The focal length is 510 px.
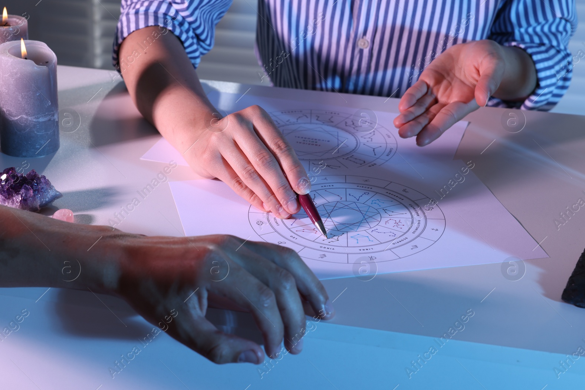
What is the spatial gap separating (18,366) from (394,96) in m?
0.94

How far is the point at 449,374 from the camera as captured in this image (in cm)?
59

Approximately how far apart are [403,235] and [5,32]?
67 centimetres

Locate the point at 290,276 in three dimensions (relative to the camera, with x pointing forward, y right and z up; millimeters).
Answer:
(496, -2, -78)

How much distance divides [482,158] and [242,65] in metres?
1.57

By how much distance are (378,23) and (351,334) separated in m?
0.82

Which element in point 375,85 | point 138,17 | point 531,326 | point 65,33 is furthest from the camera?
point 65,33

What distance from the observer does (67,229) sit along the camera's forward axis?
570mm

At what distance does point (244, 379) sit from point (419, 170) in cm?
40

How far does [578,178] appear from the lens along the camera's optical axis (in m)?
0.79

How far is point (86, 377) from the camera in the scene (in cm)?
66

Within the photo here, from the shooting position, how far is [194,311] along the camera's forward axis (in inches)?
18.6

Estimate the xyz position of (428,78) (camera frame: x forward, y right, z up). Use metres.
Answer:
(0.95, 0.25, 0.22)

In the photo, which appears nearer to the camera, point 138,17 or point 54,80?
point 54,80

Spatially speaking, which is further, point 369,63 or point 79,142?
point 369,63

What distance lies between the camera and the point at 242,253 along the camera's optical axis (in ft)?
1.67

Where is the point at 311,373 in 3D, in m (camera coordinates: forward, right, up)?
(0.61, 0.02, -0.21)

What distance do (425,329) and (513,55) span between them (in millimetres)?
735

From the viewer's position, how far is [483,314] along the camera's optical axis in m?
0.53

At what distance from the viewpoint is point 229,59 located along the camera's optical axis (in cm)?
223

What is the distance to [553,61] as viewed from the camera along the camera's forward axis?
1.05 meters

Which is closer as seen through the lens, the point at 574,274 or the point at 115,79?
the point at 574,274

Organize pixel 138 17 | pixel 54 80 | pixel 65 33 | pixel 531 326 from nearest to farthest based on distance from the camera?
1. pixel 531 326
2. pixel 54 80
3. pixel 138 17
4. pixel 65 33
